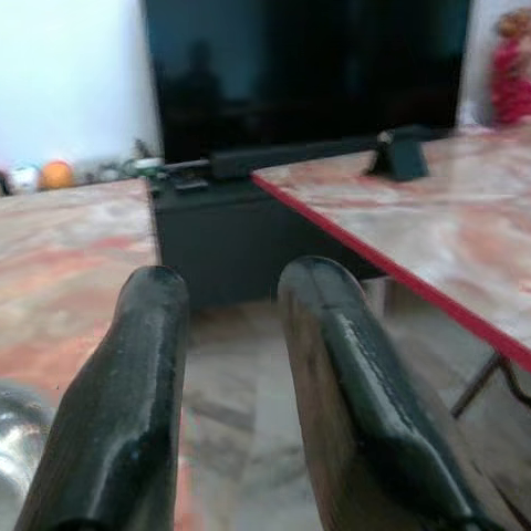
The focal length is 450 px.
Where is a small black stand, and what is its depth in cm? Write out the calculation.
Location: (401, 160)
Opposite edges: (389, 131), (399, 181)
Size in pixels = sqrt((399 - 389)^2 + (181 - 131)^2) = 51 px
Real size ≈ 7.9 cm
Distance = focal length * real size / size in pixels = 450 * 7.9 / 51 = 69.7 cm
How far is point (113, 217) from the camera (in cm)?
68.9
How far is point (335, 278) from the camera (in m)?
0.091
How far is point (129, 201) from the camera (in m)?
0.760
